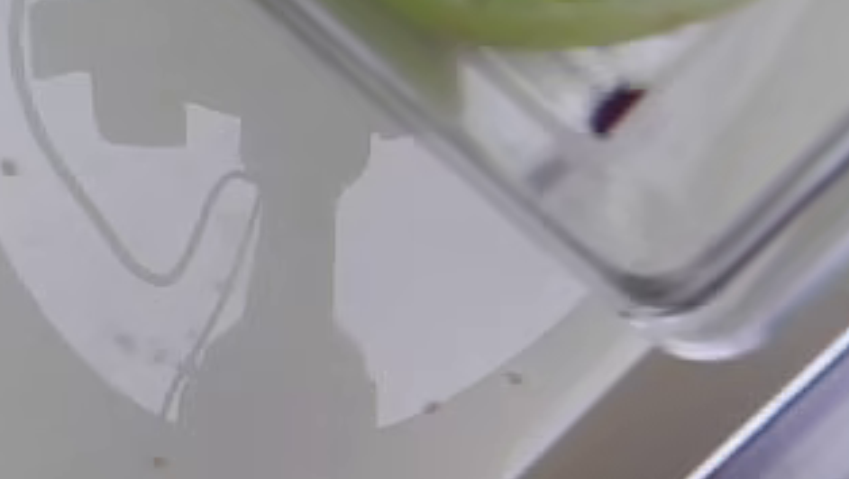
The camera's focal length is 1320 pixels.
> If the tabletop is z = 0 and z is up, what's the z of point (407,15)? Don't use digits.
twenty-four millimetres
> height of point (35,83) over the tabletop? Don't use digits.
zero millimetres
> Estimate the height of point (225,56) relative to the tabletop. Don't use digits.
zero millimetres
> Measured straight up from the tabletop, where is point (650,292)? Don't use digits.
forty-nine millimetres
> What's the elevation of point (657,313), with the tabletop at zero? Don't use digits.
fifty-two millimetres
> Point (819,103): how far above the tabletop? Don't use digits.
forty millimetres
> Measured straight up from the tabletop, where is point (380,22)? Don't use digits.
nineteen millimetres
